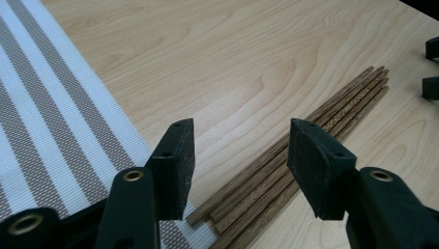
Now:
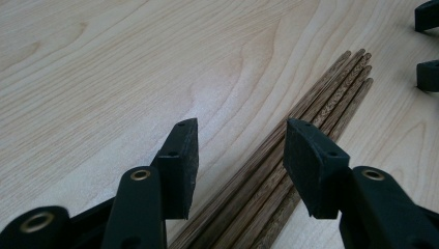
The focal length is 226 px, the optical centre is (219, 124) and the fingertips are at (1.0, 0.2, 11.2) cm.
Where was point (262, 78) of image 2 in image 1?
[305, 81]
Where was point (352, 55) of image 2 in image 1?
[374, 69]
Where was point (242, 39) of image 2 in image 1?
[295, 50]
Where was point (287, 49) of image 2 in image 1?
[326, 60]
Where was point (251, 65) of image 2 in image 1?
[300, 69]
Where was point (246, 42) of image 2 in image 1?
[298, 52]
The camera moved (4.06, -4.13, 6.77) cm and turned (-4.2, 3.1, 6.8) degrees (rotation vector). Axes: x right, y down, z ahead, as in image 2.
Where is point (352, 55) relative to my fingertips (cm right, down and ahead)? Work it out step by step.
In image 1: (374, 69)
Lens distortion: small
With the camera's turn undone = (374, 69) rotated by (4.2, -3.1, -6.8) degrees = (352, 36)
Parallax in y = 36 − 55 = -19 px
Pixels from centre = 36 − 124 = -88 px
Depth = (focal length × move down − pixels from centre × move ahead) / parallax = (226 × (-4.13) − (-88) × 6.77) / (-19) = (-933.38 − (-595.76)) / (-19) = -337.62 / (-19) = 17.8 cm
Right of the camera = (x − centre x) × depth / focal length = (352 − 219) × 17.8 / 226 = 10.5 cm
Down from the camera = (y − centre y) × depth / focal length = (55 − 124) × 17.8 / 226 = -5.4 cm
From the fingertips = (right, down, depth) − fingertips = (10.5, -5.4, 17.8) − (1.0, 0.2, 11.2) = (9.5, -5.6, 6.6) cm
Between the fingers? no
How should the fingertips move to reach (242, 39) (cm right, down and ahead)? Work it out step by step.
In image 1: (295, 50)
Lens distortion: small
With the camera's turn undone = (295, 50) rotated by (4.2, -3.1, -6.8) degrees = (273, 25)
Parallax in x = 273 − 242 = 31 px
Pixels from centre = 273 − 219 = 54 px
Depth = (focal length × move right − pixels from centre × move ahead) / parallax = (226 × 4.06 − 54 × 6.77) / 31 = (917.56 − 365.58) / 31 = 551.98 / 31 = 17.8 cm
Right of the camera = (x − centre x) × depth / focal length = (242 − 219) × 17.8 / 226 = 1.8 cm
Down from the camera = (y − centre y) × depth / focal length = (39 − 124) × 17.8 / 226 = -6.7 cm
From the fingertips = (right, down, depth) − fingertips = (1.8, -6.7, 17.8) − (1.0, 0.2, 11.2) = (0.8, -6.9, 6.6) cm
Between the fingers? no
